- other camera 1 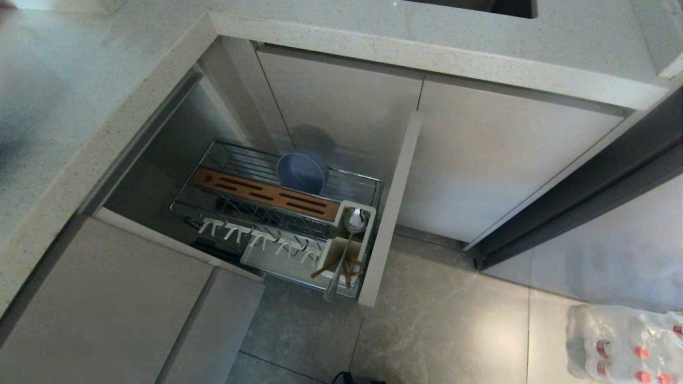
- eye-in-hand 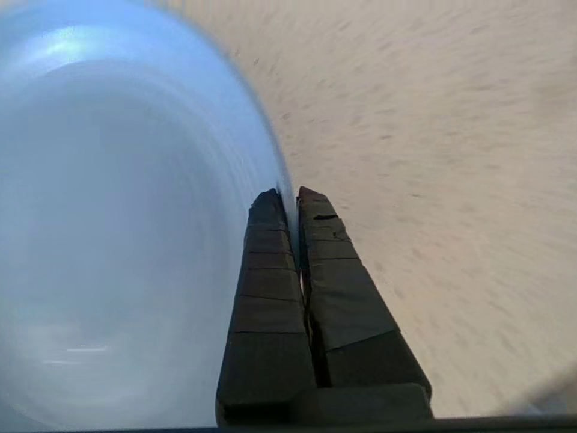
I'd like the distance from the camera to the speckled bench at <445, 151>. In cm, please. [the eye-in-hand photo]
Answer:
22.4 centimeters
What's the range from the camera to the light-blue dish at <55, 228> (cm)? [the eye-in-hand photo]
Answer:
19.7 centimeters
